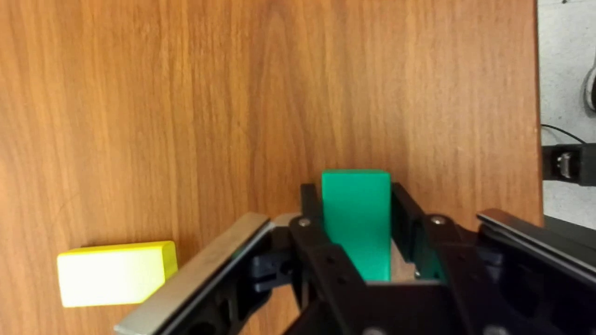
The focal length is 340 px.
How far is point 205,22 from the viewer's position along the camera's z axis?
0.593 feet

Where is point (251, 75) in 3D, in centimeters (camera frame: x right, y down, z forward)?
(-2.4, -4.9, 18.0)

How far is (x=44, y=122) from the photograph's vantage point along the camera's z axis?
19.1 cm

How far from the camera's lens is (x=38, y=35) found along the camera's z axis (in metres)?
0.19

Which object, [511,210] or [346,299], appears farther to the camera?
[511,210]

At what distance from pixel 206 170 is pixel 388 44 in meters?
0.12

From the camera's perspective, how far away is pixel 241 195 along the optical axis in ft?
0.60

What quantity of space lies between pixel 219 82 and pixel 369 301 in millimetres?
141

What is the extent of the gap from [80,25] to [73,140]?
63 mm

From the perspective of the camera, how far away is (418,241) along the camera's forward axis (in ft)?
0.43

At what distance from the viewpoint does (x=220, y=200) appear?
0.18m

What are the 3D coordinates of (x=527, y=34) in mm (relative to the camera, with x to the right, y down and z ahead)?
(115, -67, 172)

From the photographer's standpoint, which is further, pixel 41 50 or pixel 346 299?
pixel 41 50

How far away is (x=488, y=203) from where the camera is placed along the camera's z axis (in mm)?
175

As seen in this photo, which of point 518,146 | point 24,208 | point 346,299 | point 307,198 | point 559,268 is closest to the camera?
point 346,299

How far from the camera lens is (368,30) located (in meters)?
0.18

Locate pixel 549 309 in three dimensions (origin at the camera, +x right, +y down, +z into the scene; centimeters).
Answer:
(7.5, 4.2, 10.2)

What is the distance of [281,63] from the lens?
0.586 ft

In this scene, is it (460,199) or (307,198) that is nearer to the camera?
(307,198)

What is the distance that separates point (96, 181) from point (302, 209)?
0.408 ft

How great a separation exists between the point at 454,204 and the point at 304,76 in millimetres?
102

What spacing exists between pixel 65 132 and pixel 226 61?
0.10m

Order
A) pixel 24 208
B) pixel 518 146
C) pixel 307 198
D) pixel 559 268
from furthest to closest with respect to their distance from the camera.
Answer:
pixel 24 208 > pixel 518 146 > pixel 307 198 > pixel 559 268
